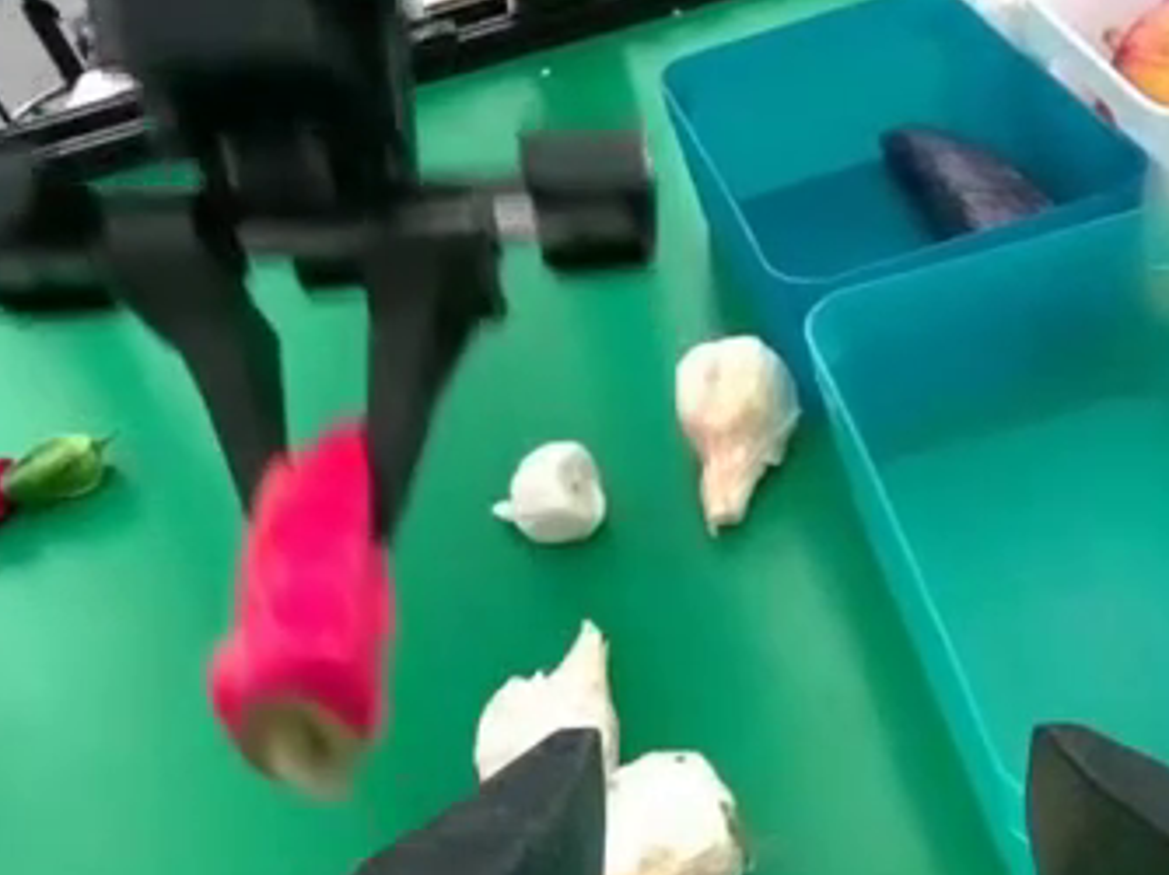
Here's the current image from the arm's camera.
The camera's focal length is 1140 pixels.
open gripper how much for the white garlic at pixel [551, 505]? 33 mm
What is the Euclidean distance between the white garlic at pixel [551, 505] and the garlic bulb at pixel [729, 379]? 72 mm
